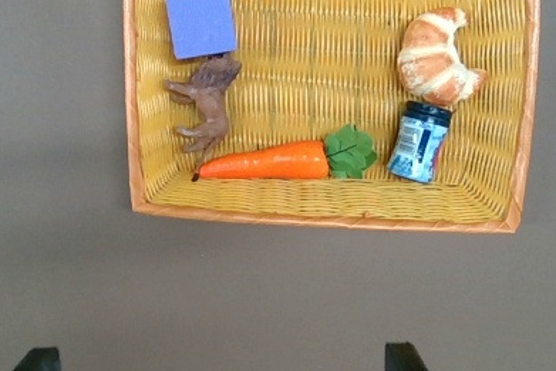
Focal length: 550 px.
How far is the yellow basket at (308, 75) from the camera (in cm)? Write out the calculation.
Actual size ≈ 39.2 cm
Endpoints: (125, 68), (535, 84)
Size in the image = sqrt((535 - 125)^2 + (84 - 68)^2) = 410 px
Depth = focal length * actual size / size in the image = 550 * 39.2 / 410 = 52.6 cm
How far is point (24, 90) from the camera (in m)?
0.592
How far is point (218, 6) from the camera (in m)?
0.512
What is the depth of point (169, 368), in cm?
62.9
